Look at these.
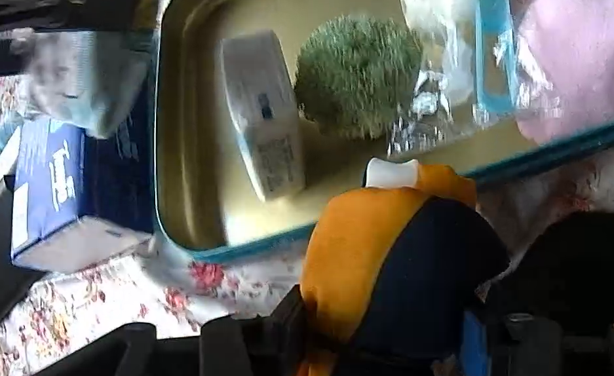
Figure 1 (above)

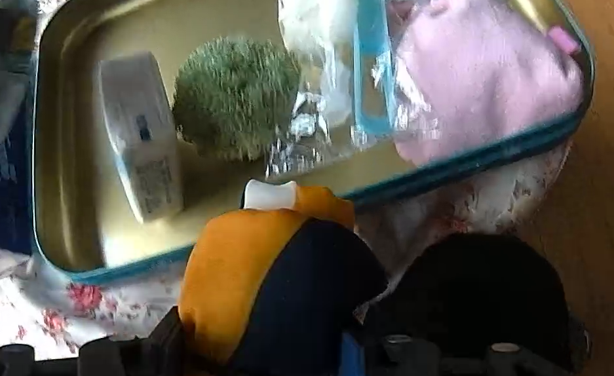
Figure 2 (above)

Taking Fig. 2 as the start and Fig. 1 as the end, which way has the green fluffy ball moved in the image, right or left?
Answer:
Right
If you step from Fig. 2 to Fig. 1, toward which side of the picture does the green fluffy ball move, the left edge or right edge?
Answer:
Right edge
